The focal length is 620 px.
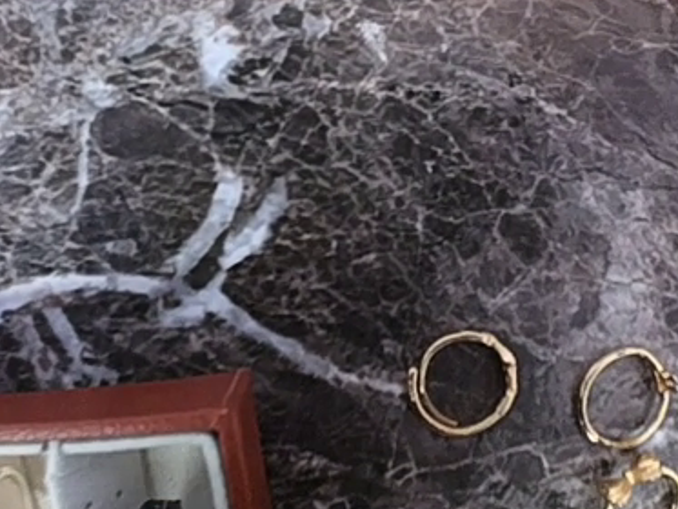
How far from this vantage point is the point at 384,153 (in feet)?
0.382

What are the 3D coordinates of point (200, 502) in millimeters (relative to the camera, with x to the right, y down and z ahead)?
(-23, 44, 103)

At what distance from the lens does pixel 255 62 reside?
11.5cm

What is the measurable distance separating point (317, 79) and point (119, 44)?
0.040 metres

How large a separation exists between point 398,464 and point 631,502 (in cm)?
5.5

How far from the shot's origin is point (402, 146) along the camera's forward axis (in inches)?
4.60

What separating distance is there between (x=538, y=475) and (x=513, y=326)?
0.032 metres

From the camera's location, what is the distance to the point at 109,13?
0.113m

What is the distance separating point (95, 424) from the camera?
8.5cm

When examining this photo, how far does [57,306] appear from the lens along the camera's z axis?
11.2cm

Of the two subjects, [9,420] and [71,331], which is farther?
[71,331]

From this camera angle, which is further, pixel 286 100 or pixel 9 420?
pixel 286 100

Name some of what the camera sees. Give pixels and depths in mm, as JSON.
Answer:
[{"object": "beige tray", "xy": [51, 409], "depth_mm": 93}]

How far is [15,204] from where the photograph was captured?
0.112 meters

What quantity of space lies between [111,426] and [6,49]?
0.081 m

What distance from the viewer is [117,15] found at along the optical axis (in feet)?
0.371

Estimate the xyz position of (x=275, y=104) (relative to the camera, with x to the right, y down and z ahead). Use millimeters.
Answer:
(-12, -28, 115)
